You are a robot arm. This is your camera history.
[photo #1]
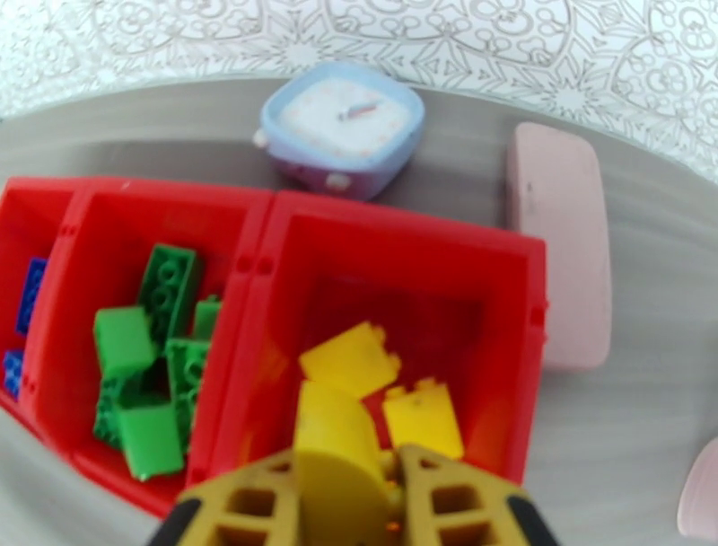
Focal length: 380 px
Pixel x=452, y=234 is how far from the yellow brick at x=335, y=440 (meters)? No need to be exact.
0.10 m
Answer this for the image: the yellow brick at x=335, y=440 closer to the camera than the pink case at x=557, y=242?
yes
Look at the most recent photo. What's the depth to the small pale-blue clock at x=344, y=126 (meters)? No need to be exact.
0.22 m
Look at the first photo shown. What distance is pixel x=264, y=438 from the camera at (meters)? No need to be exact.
0.15 m
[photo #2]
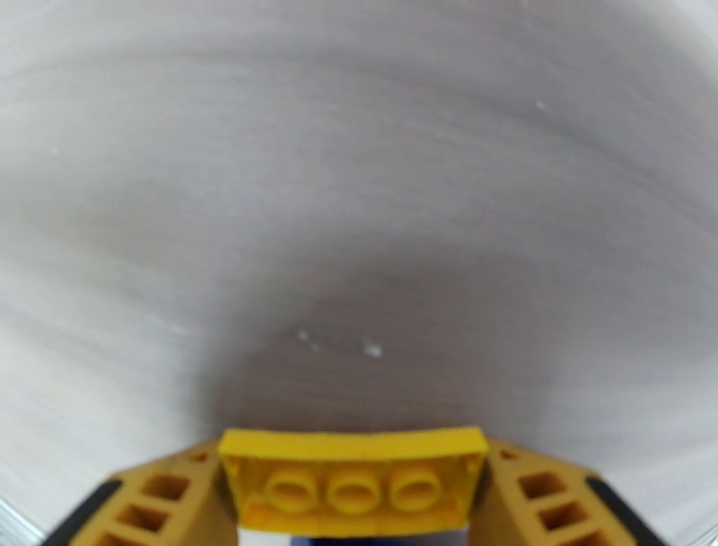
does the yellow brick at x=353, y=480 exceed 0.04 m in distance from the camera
yes
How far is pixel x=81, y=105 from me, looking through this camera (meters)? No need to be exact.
0.07 m
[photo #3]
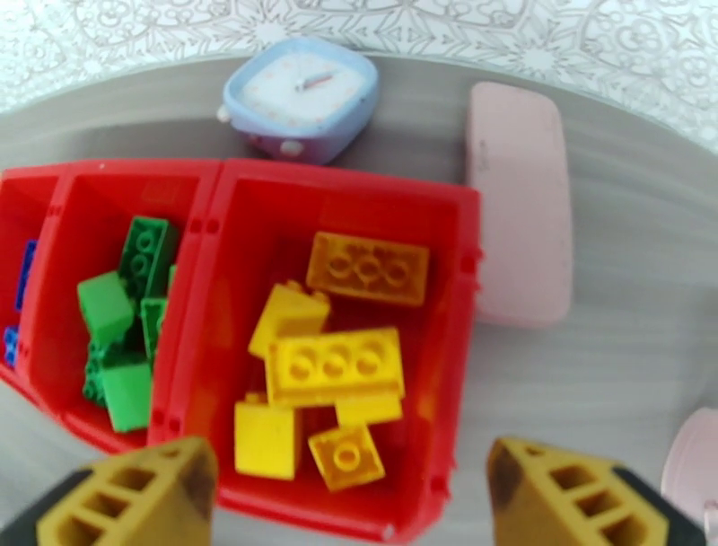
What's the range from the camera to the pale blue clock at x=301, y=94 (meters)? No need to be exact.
0.22 m
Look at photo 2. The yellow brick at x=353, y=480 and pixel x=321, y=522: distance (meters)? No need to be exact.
0.02 m
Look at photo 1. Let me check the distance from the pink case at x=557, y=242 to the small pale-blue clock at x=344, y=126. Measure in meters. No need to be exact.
0.15 m
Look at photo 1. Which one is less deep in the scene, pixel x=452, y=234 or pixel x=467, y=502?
pixel x=467, y=502
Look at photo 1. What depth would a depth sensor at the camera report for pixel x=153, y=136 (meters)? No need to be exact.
0.27 m
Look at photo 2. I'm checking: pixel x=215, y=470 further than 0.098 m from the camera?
no
